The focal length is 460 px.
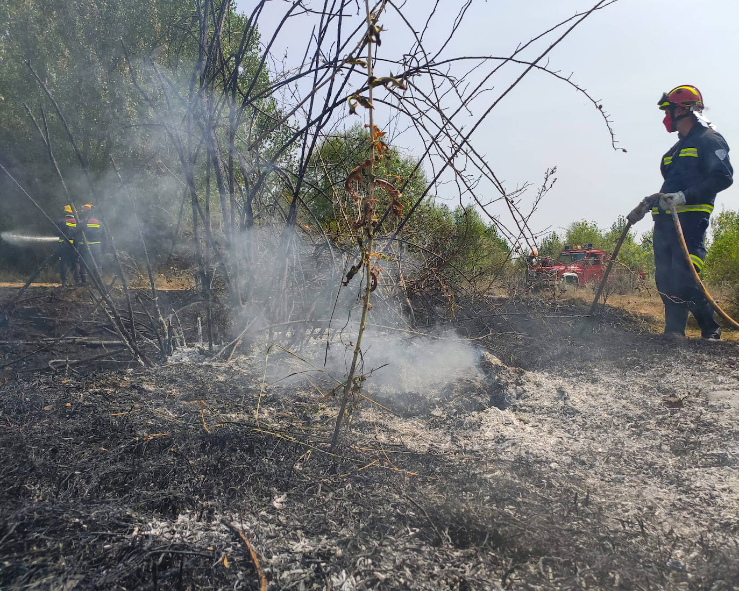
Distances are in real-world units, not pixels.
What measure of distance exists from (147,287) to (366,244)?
762cm

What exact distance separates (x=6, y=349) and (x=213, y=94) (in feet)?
11.6

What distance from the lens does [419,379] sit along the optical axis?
343 centimetres

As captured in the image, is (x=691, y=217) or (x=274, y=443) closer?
(x=274, y=443)

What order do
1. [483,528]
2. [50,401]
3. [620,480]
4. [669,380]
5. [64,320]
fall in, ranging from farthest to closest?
[64,320], [669,380], [50,401], [620,480], [483,528]

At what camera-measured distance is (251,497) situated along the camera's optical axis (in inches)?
68.4

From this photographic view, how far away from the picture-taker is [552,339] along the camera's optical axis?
495 cm

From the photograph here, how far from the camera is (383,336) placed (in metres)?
3.99

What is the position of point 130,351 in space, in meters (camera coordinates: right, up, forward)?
(-1.87, -0.44, 3.57)

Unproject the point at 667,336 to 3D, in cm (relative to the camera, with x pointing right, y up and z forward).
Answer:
(295, -40, 452)

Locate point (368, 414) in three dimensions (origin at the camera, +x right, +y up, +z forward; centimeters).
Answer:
(0, -73, 278)

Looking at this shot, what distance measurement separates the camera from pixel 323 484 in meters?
1.85

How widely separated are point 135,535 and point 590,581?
1.42 meters

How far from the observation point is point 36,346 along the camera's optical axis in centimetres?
471

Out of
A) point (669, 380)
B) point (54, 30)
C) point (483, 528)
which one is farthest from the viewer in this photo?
point (54, 30)

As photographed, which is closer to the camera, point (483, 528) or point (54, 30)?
point (483, 528)

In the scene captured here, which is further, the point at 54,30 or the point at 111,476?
the point at 54,30

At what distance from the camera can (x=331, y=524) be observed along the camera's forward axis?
5.29 ft

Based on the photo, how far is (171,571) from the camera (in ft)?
4.37

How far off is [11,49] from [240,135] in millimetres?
12474

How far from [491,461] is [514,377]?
1.38m

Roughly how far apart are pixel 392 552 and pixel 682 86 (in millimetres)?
5305

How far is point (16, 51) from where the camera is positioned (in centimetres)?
1192
